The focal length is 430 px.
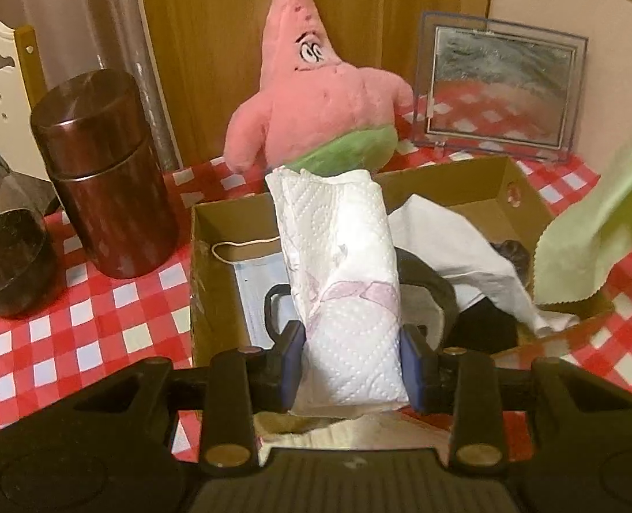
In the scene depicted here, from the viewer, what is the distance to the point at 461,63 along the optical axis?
0.463 m

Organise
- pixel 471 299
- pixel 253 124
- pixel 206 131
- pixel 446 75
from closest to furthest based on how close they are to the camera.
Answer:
pixel 471 299 < pixel 253 124 < pixel 446 75 < pixel 206 131

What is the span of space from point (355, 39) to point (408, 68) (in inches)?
4.32

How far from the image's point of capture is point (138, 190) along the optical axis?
0.378 meters

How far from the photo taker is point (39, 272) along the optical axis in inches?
15.34

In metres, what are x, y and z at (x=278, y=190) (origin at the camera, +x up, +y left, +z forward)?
(0.028, 0.016, 0.181)

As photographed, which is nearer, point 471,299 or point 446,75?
point 471,299

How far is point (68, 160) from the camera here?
321 millimetres

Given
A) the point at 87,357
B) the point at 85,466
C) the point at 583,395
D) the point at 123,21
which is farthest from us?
the point at 123,21

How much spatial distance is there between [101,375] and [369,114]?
14.48 inches

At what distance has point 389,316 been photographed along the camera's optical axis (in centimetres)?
14.9

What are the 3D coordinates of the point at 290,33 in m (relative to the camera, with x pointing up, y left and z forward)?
(0.241, 0.032, 0.422)

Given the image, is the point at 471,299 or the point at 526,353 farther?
the point at 471,299

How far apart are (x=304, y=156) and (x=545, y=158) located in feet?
1.063

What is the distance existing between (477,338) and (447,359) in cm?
25.2

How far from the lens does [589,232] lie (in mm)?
206

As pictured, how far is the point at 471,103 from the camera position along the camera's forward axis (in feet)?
1.604

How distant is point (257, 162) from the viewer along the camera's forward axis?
43.4cm

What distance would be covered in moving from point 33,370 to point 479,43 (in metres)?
0.614

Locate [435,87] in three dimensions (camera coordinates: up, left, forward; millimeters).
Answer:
(208, -145, 487)

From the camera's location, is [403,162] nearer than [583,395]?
No

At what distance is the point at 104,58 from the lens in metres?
1.077

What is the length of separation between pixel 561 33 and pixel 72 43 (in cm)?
122.8
